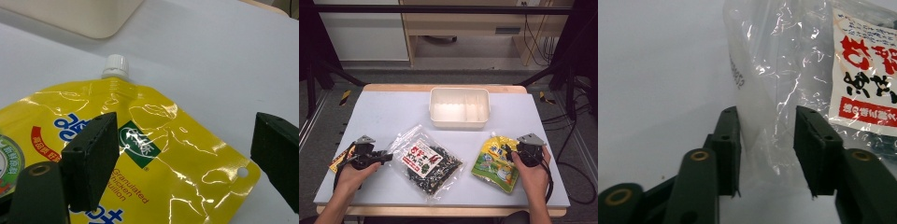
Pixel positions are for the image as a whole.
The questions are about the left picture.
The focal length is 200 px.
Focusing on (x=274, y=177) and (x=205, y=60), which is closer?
(x=274, y=177)

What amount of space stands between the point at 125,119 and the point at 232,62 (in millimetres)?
140

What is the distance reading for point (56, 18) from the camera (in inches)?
7.81

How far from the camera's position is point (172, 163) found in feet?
0.454

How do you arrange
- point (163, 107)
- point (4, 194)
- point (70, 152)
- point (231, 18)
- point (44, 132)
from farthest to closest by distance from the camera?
point (231, 18), point (163, 107), point (44, 132), point (4, 194), point (70, 152)

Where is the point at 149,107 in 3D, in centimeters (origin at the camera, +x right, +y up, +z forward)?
(0.1, 0.3, 15.8)

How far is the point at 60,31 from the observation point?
215 mm

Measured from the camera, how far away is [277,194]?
137mm

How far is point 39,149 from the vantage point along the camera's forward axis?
0.430 ft

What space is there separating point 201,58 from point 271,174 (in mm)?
161

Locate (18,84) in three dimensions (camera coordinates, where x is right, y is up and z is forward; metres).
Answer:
(-0.103, 0.022, 0.171)

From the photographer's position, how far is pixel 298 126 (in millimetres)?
176

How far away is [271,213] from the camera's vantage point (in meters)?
0.129

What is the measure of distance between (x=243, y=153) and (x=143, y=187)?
0.083m

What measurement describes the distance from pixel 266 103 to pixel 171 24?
0.470ft

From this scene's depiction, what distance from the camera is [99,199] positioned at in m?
0.076

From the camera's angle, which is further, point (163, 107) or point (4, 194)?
point (163, 107)

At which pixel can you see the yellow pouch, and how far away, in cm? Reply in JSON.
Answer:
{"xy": [157, 154], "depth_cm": 14.1}
